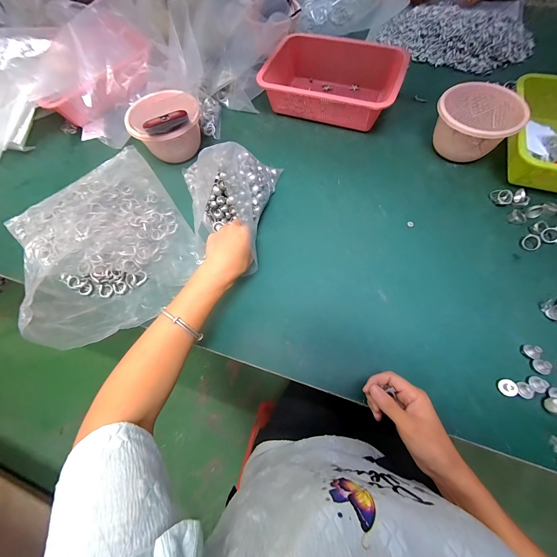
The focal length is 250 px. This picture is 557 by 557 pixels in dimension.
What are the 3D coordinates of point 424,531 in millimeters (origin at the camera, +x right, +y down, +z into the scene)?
(115, 199, 197)

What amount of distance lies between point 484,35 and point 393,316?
84.8 cm

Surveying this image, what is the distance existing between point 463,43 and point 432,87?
0.582 feet

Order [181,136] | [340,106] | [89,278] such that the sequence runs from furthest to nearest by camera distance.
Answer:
[340,106] → [181,136] → [89,278]

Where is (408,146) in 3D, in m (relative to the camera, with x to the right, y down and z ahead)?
(0.290, -0.293, 0.559)

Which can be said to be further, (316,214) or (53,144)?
(53,144)

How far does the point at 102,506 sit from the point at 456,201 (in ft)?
2.131

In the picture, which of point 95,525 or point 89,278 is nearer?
point 95,525

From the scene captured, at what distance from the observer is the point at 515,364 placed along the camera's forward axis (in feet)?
1.188

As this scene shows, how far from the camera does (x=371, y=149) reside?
1.865 feet

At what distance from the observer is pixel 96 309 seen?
1.348 feet

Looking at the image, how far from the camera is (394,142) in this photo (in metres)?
0.577

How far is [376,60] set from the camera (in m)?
0.600

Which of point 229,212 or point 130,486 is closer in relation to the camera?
point 130,486

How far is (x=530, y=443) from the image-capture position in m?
0.322

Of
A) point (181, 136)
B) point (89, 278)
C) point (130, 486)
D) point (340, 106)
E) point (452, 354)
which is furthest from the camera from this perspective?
point (340, 106)

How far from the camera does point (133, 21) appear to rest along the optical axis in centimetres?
57.9

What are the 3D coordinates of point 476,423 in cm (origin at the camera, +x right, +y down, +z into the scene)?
(26.2, 19.2, 33.3)

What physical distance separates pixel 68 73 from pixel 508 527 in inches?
39.55

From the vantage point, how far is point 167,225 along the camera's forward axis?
487 millimetres

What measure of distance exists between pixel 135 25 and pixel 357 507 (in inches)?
37.49

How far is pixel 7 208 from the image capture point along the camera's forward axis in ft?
1.811

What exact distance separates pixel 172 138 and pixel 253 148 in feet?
0.572
